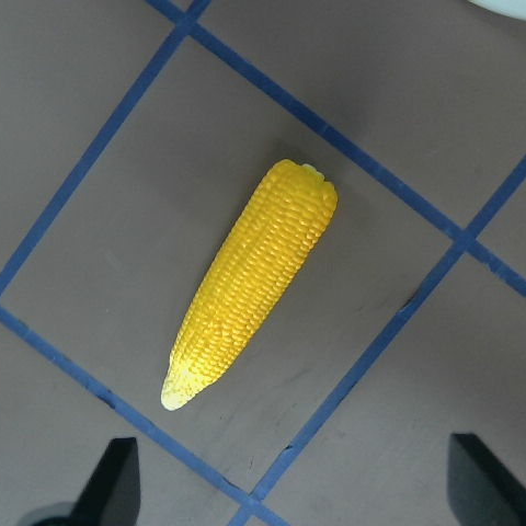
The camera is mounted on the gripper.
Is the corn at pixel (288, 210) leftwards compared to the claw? No.
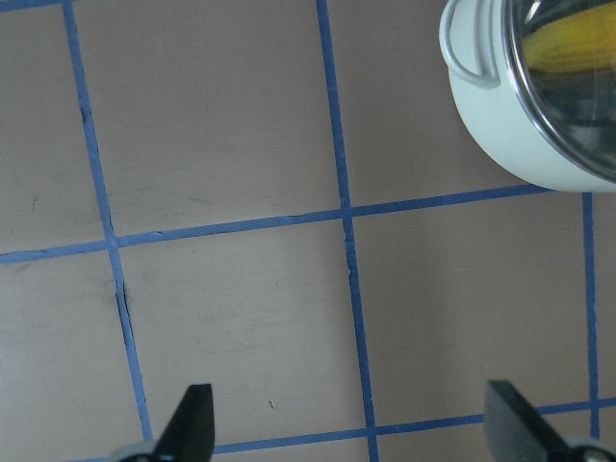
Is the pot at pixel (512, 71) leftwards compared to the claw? No.
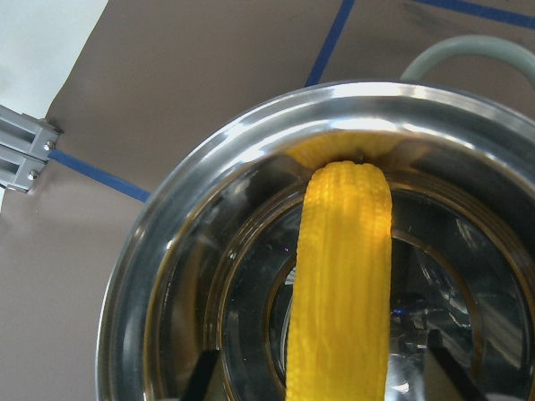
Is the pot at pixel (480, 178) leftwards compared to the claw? No.
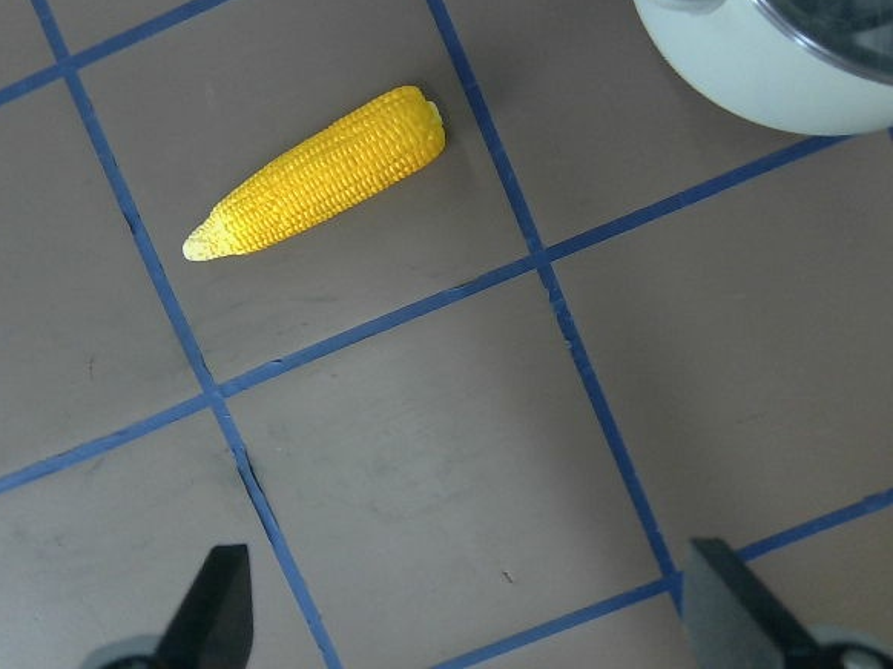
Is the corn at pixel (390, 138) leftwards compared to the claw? Yes.
